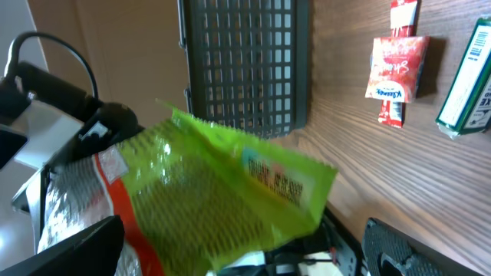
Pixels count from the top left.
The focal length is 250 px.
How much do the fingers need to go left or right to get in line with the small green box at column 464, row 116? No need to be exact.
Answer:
Roughly 20 centimetres to the right.
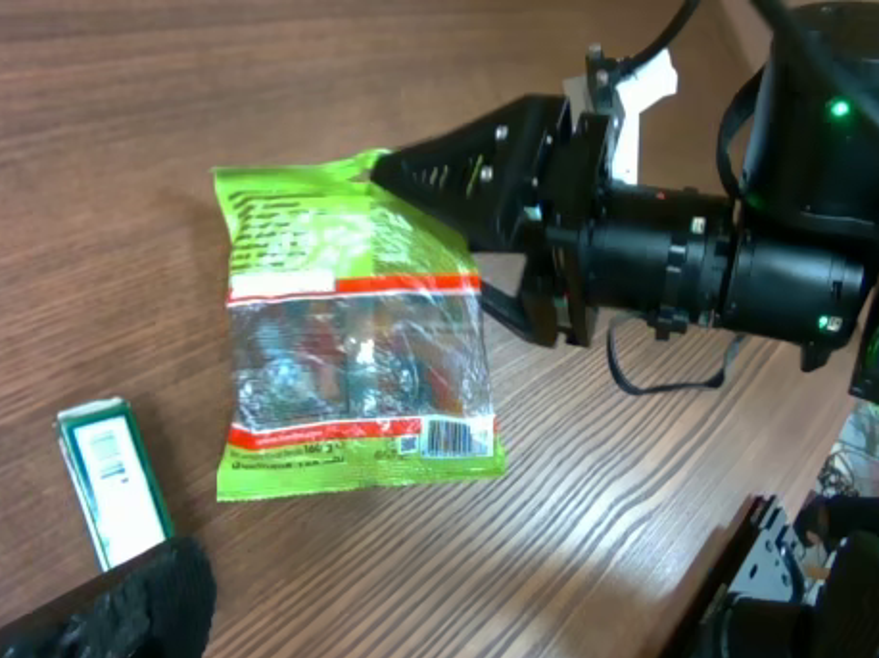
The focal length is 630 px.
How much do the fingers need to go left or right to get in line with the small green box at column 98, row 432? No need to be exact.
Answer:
Roughly 17 centimetres to the left.
